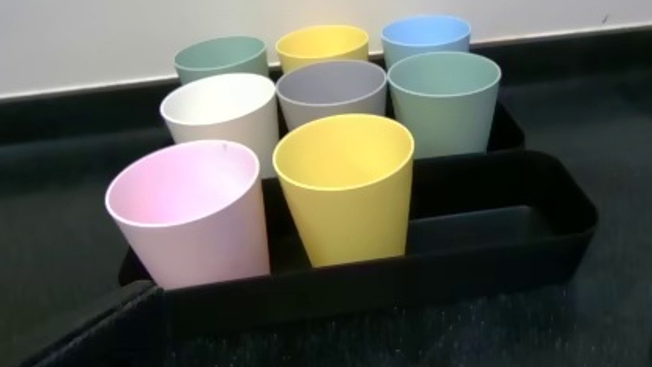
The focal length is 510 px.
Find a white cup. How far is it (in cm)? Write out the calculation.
Position in the image: (241, 122)
Endpoints: (167, 126), (277, 126)
Apparent span = 277 - 167 = 110 px
True span ≈ 7.1 cm
Distance = focal length * true span / apparent span = 510 * 7.1 / 110 = 32.9 cm
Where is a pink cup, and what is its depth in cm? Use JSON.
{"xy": [185, 203], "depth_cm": 29.6}
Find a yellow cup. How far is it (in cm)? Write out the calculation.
Position in the image: (342, 156)
Endpoints: (338, 115), (359, 260)
Apparent span = sqrt((359 - 338)^2 + (260 - 115)^2) = 147 px
True span ≈ 8.7 cm
Distance = focal length * true span / apparent span = 510 * 8.7 / 147 = 30.2 cm
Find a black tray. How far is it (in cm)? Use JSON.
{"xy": [504, 213], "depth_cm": 35.2}
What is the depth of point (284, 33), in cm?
48.9
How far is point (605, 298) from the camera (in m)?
0.288
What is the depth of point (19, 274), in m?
0.338
